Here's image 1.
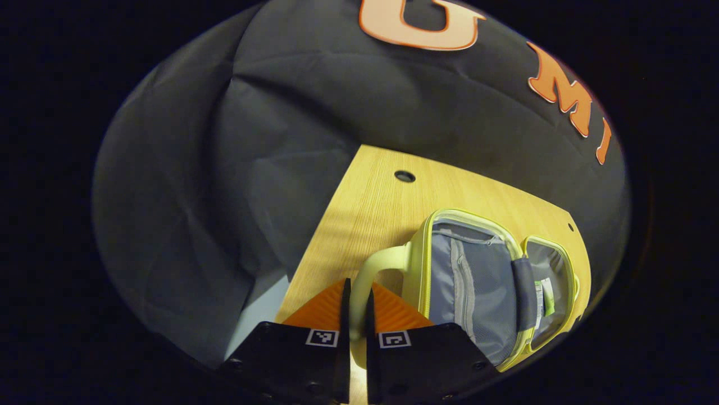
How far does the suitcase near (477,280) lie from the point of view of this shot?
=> 0.215 metres
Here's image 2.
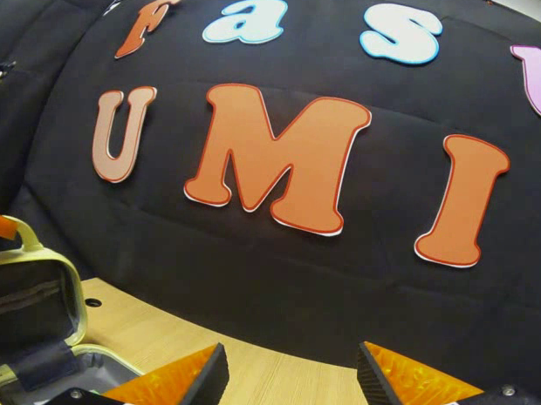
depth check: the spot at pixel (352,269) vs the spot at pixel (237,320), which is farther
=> the spot at pixel (237,320)
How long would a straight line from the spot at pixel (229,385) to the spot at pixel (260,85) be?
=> 0.727 metres
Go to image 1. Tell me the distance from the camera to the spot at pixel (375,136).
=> 0.529 metres
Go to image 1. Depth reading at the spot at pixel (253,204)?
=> 0.603 metres
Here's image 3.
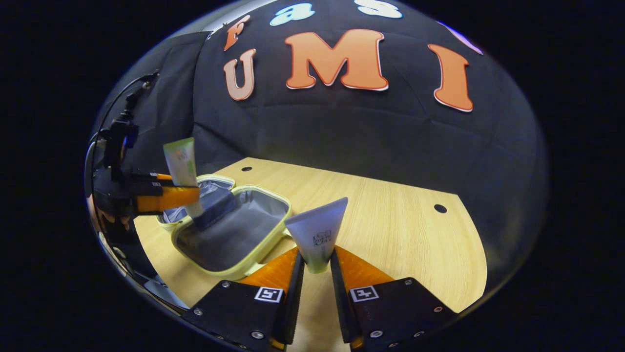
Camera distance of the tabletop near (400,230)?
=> 0.352 metres
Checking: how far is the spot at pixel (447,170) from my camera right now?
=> 0.423 metres
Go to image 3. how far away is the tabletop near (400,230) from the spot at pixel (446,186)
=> 0.334 metres
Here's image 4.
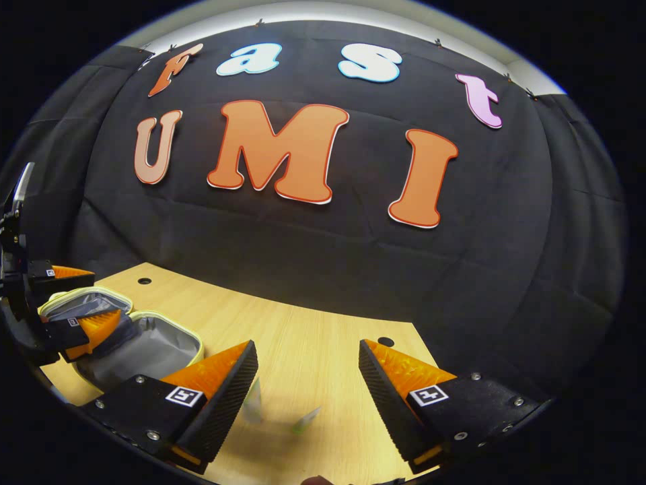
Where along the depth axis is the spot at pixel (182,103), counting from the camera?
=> 0.467 metres
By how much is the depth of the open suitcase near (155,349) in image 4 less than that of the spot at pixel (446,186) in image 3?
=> 0.145 metres
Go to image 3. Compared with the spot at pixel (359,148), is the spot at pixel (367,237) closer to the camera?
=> yes
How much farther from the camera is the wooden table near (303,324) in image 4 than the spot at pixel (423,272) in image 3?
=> 0.360 metres
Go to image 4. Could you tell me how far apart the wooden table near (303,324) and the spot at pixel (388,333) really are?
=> 0.267 metres
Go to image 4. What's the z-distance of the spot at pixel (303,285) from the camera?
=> 0.639 metres
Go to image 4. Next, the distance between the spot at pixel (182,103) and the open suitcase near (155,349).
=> 0.836 metres
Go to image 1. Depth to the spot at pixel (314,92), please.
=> 0.404 metres
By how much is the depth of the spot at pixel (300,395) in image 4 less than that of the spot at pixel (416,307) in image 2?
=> 0.174 metres
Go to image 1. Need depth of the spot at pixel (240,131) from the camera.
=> 0.437 metres
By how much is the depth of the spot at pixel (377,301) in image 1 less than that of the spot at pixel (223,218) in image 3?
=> 0.275 metres
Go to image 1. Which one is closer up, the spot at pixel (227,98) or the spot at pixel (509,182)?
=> the spot at pixel (227,98)
